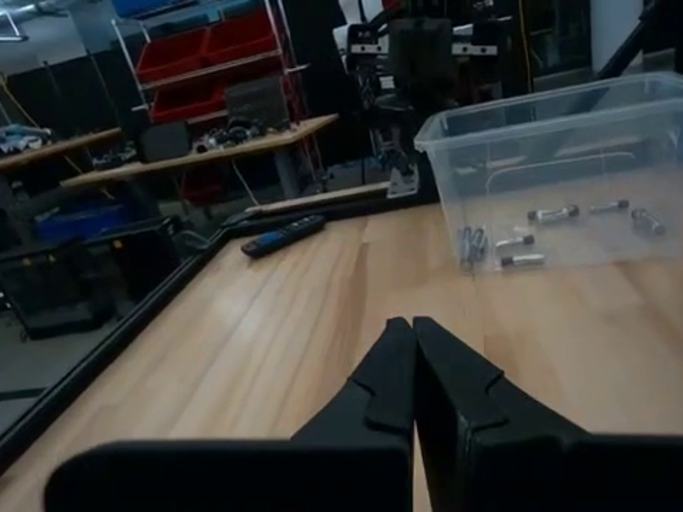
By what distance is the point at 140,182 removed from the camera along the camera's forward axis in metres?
3.246

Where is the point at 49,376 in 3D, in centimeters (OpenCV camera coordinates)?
(-146.7, 60.5, 235.4)

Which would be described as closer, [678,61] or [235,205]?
[678,61]

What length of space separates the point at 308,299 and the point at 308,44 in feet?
11.226

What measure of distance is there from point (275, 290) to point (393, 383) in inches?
19.90

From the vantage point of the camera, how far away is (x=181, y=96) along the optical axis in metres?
3.638

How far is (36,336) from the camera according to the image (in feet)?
9.296

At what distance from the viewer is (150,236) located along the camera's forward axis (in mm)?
2421

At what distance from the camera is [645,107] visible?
1.167 ft

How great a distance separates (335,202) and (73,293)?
2.440m

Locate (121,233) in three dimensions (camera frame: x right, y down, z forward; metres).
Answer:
(-1.134, -0.113, 2.424)

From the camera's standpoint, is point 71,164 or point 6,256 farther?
point 71,164

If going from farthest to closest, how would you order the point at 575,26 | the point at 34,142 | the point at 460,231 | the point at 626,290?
the point at 575,26 → the point at 34,142 → the point at 460,231 → the point at 626,290

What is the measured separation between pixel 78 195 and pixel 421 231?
11.452 ft

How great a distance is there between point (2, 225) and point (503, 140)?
392.4cm

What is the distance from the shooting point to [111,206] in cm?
312.3

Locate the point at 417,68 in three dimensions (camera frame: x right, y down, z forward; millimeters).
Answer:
(84, -207, 506)

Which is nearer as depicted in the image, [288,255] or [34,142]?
[288,255]

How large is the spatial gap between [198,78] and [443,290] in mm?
3584

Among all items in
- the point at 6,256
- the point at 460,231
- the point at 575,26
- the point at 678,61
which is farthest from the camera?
the point at 575,26

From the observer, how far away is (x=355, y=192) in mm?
813

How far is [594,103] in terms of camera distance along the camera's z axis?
52.6 cm

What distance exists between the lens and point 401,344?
8.8 centimetres
